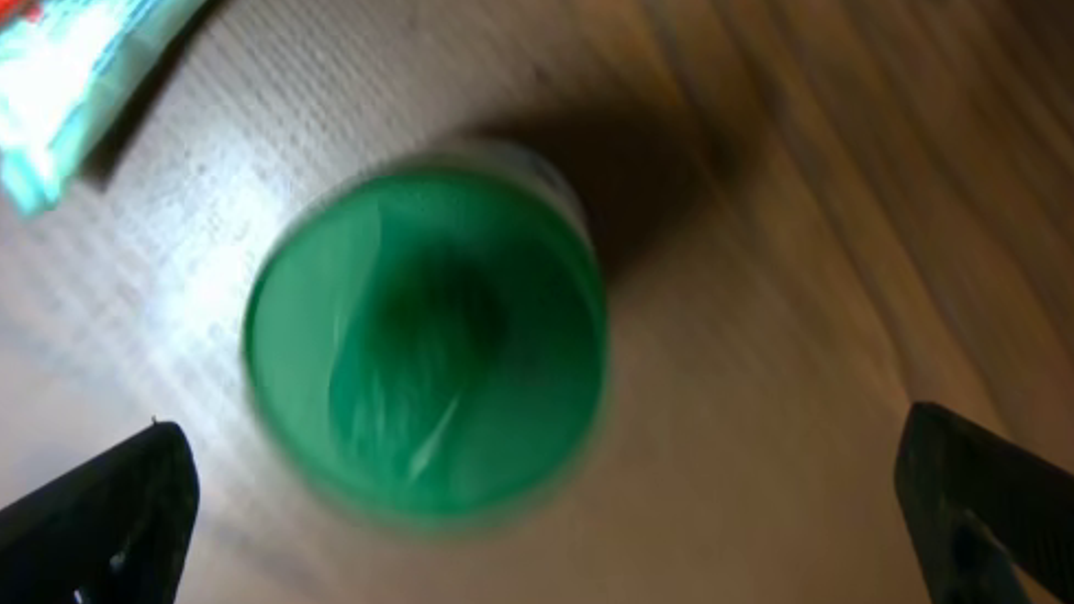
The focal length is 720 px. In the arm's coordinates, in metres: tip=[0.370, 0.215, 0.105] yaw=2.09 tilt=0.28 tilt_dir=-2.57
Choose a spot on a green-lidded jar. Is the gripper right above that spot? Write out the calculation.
Green-lidded jar: at (427, 330)
Spot straight below the gripper: (531, 403)
Error right in the image: about -0.018 m
Error up in the image: about 0.014 m
Image right, in the arm's axes = (cos(yaw), sin(yaw)) = (cos(2.09), sin(2.09)) = (-0.496, 0.868)
Image up, in the arm's axes = (-sin(yaw), cos(yaw)) = (-0.868, -0.496)
Move = error right * image right + error up * image up = -0.018 * (-0.496, 0.868) + 0.014 * (-0.868, -0.496) = (-0.003, -0.023) m
Goal = tip + move = (0.370, 0.215) + (-0.003, -0.023) = (0.367, 0.192) m
Length of the move = sqrt((-0.003)^2 + (-0.023)^2) = 0.023 m
Lined up (within 0.02 m)? 0.023 >= 0.02, so no
